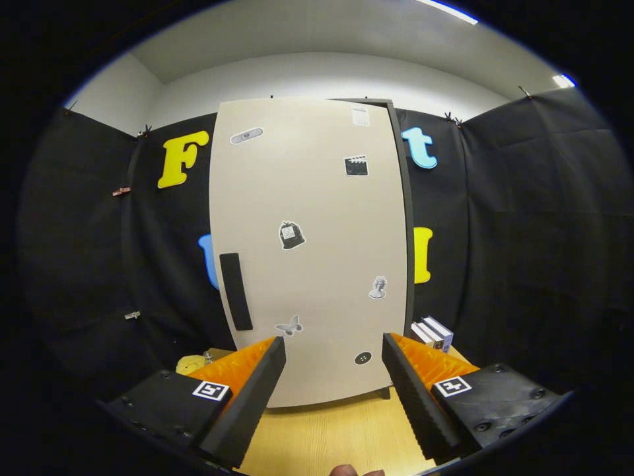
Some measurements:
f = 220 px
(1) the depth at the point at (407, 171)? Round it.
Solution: Approximately 36 centimetres.
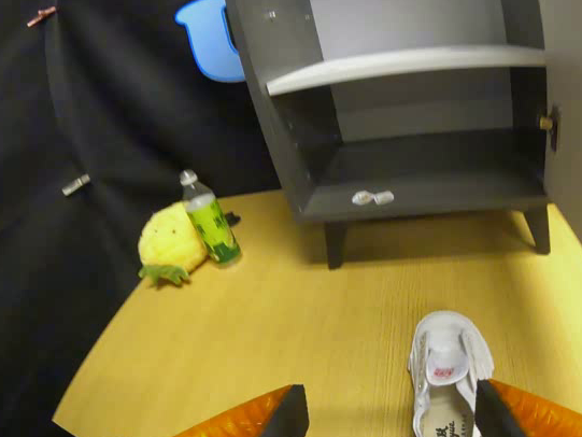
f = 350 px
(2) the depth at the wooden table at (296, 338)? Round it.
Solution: Approximately 45 centimetres.
